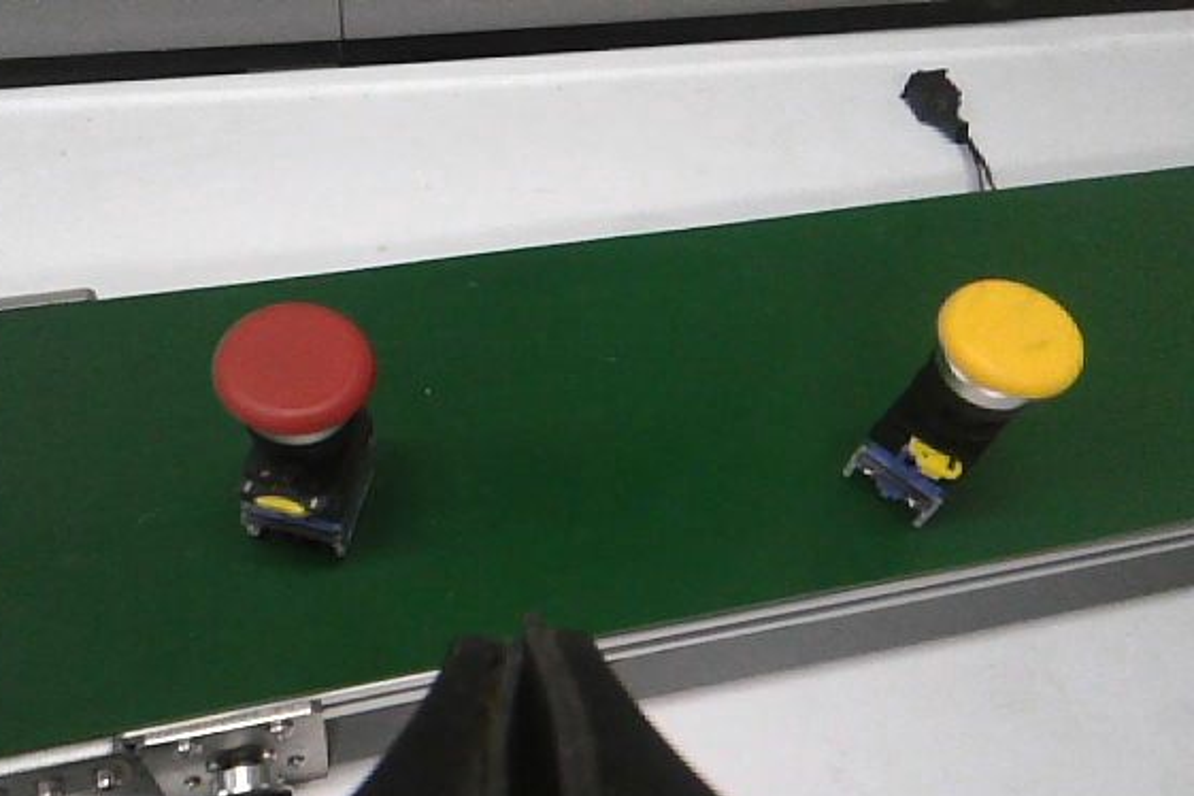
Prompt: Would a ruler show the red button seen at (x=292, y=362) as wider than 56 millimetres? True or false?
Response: False

